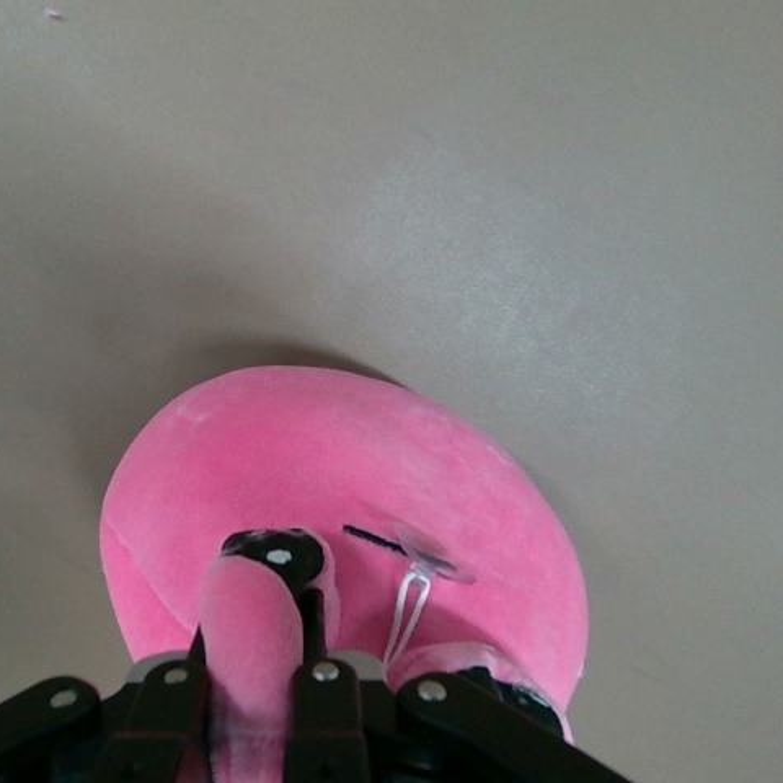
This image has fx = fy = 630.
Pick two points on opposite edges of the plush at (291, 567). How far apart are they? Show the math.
Physical size ≈ 16.0 cm
Edges: (114, 606), (552, 512)
Size in pixels = √((552 − 114)² + (606 − 512)²) = 448 px
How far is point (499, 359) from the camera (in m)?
0.278
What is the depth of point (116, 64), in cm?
25.9
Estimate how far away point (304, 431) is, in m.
0.199
